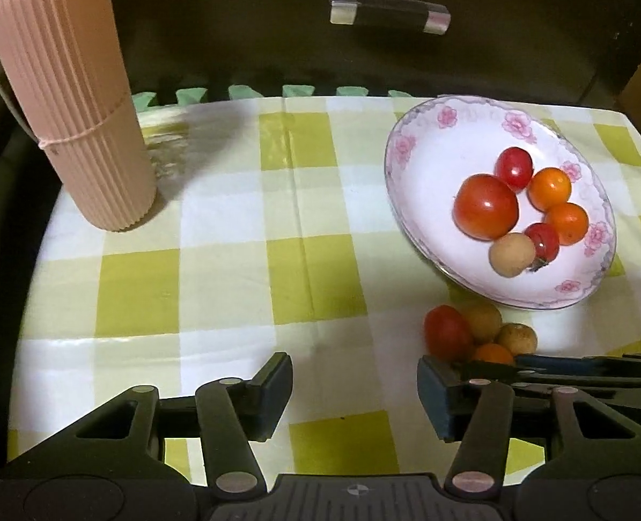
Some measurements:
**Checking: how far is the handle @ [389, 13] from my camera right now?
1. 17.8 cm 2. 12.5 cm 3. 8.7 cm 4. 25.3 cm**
4

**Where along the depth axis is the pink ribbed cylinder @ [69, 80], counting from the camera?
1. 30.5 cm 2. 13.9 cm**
2

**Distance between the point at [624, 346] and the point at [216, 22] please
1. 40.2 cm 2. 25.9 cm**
1

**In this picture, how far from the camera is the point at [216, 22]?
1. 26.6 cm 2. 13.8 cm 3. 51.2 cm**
1

